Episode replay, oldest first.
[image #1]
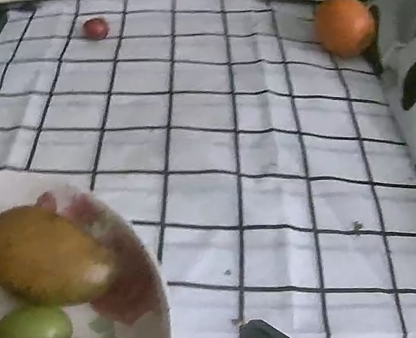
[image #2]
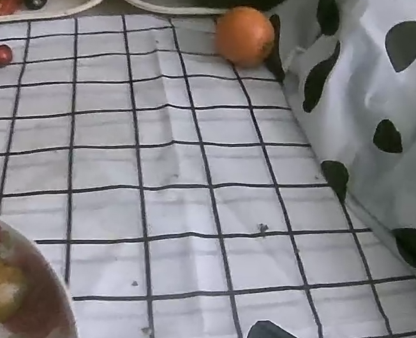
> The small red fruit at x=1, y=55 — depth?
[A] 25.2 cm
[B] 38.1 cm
B
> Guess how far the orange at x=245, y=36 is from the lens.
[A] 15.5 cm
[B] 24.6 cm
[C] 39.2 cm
C
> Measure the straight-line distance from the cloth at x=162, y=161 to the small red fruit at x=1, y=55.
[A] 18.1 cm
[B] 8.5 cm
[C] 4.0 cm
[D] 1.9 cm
A
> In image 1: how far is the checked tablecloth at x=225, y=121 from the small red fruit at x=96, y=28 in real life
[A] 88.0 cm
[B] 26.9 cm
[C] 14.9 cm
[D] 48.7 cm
C
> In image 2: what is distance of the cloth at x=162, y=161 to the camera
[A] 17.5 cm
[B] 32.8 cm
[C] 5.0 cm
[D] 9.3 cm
B
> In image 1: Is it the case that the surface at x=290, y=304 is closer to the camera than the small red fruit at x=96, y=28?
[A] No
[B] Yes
B
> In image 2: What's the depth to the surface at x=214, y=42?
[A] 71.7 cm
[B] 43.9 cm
B
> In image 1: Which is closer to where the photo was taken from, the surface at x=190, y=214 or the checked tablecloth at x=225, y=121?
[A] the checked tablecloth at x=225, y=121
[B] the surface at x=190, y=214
B
